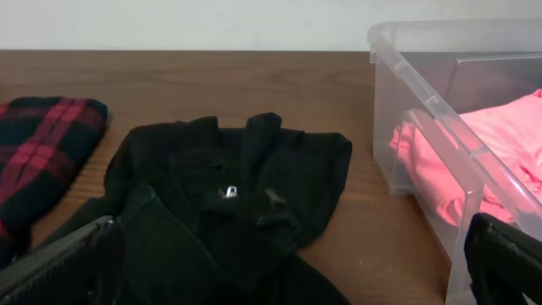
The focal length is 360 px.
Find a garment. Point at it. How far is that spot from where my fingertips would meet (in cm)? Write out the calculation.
Where the fingertips would meet: at (285, 234), depth ≈ 9.5 cm
Garment: at (221, 198), depth ≈ 23.9 cm
Forward = object depth − fingertip depth = 23.9 − 9.5 = 14.4 cm
Right of the fingertips ≈ -4.4 cm
Down from the fingertips ≈ 2.7 cm
Straight-line distance = √(forward² + right² + down²) = √(14.4² + (-4.4)² + 2.7²) = 15.3 cm
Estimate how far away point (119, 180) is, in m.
0.261
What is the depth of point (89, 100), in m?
0.407
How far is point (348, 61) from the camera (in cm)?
57.1
